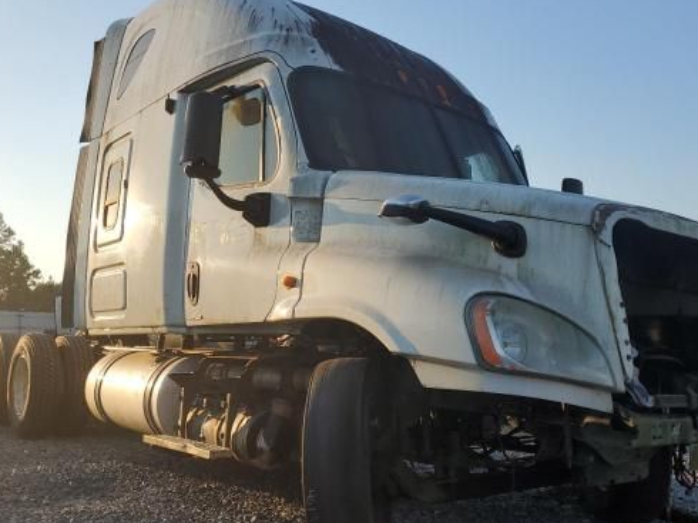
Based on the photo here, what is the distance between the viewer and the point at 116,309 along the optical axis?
6.48m

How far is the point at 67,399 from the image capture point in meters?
7.92

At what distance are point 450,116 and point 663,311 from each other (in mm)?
2021

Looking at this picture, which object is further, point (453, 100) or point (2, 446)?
point (2, 446)

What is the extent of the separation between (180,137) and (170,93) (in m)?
0.51

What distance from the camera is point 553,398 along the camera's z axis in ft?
11.0

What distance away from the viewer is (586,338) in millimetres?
3415

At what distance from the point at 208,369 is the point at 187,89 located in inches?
83.0

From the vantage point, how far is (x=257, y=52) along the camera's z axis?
199 inches

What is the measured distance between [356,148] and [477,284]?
146 centimetres

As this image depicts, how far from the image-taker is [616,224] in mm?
3662

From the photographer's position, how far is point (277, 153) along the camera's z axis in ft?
15.2

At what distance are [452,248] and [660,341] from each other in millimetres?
1554

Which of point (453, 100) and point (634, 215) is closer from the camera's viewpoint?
point (634, 215)

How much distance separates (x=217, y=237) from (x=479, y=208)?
2017 millimetres

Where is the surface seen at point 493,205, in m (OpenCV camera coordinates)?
(0.71, -0.27, 3.74)

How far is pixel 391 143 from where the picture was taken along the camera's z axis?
15.7 feet

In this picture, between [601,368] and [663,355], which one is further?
[663,355]

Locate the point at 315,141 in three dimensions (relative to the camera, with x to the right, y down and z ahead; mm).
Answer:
(-200, -715, 4531)

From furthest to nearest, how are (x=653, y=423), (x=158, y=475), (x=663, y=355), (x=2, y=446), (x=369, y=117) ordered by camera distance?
(x=2, y=446)
(x=158, y=475)
(x=369, y=117)
(x=663, y=355)
(x=653, y=423)

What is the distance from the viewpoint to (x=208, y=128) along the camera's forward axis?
4.21 meters

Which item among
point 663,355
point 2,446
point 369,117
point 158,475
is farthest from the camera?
point 2,446

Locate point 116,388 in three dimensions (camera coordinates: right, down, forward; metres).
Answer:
(-2.00, 1.09, 6.51)
